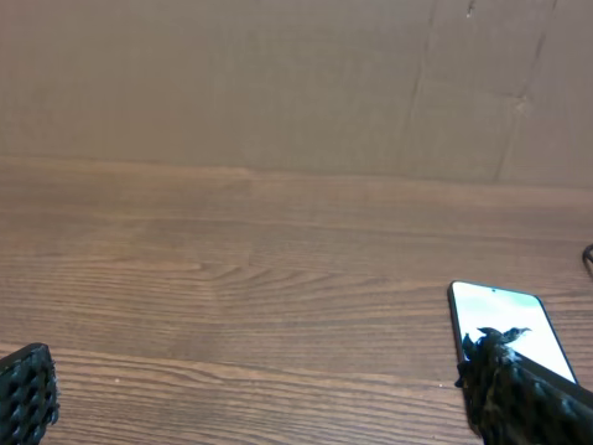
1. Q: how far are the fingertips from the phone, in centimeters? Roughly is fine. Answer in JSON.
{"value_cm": 33}
